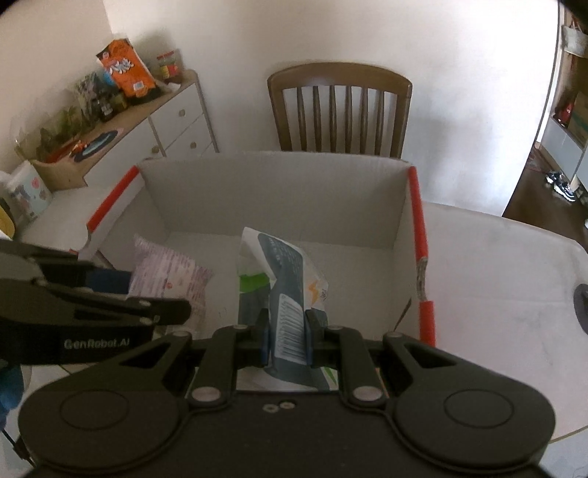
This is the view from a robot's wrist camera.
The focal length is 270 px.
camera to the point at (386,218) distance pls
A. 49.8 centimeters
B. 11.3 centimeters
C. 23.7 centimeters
C.
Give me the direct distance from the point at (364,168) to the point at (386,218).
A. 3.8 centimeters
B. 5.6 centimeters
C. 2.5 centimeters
B.
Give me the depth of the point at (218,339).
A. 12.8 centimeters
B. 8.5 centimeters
B.
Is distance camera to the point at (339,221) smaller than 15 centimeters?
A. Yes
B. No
B.
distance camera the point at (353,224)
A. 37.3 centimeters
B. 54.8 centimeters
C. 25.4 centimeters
C.
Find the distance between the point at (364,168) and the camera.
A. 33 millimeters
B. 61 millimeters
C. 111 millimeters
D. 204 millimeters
D.
